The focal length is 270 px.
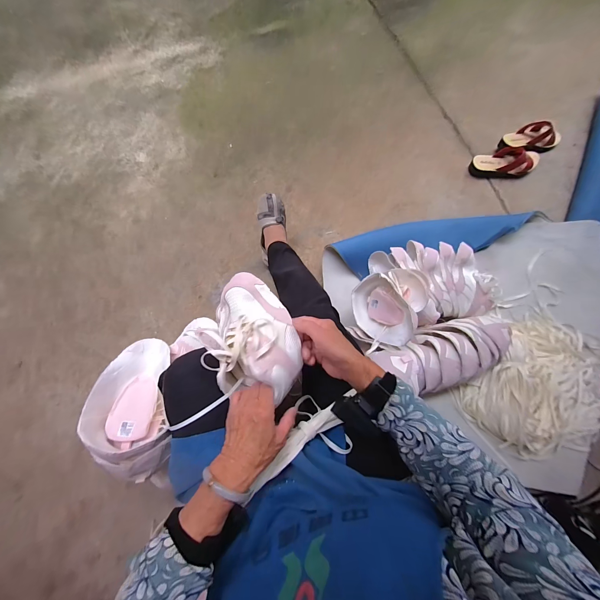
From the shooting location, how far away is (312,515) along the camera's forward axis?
32.4cm

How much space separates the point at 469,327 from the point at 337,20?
1.433 m

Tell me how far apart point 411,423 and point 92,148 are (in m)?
1.430

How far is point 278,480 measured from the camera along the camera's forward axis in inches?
15.44

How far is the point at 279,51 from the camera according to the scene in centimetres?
115.5

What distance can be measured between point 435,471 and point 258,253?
0.751 metres

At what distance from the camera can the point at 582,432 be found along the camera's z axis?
72.0 centimetres

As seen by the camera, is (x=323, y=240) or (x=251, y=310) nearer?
(x=251, y=310)

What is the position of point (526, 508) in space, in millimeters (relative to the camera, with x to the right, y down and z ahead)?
(222, 205, 264)

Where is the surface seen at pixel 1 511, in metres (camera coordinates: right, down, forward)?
(-0.855, 0.606, 0.768)

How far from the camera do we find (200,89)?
3.835 ft

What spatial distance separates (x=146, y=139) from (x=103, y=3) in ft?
3.098

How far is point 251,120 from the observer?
106.1 cm

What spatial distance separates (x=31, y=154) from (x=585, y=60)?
2.182 m

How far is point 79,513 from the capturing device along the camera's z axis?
0.751 meters

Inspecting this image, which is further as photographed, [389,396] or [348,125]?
[348,125]

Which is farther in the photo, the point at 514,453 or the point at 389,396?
the point at 514,453

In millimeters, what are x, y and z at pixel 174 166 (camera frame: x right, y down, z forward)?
(-482, -510, 1027)

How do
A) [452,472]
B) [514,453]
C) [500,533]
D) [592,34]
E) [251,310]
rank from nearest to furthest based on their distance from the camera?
1. [500,533]
2. [452,472]
3. [251,310]
4. [514,453]
5. [592,34]

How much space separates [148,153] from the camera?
3.428 ft

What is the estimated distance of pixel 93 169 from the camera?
1072mm

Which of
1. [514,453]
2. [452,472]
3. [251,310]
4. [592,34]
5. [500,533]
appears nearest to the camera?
[500,533]

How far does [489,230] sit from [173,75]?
1436 mm
